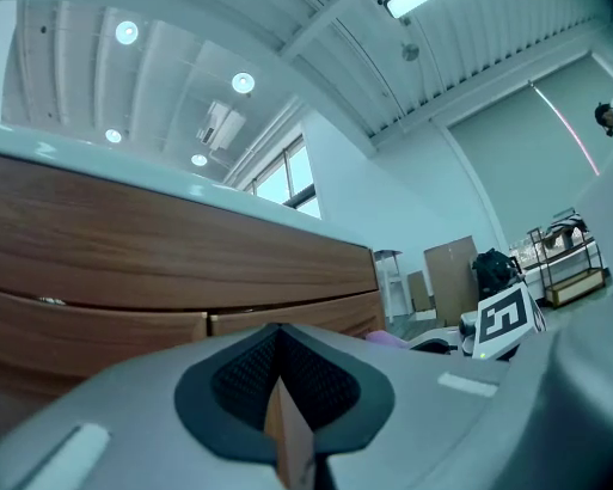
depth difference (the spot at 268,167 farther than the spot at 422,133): 3.31 m
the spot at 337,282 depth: 0.21 m
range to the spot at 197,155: 4.89 m
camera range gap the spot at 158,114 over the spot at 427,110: 1.63 m
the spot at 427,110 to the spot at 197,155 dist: 6.19 m
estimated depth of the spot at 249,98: 4.00 m
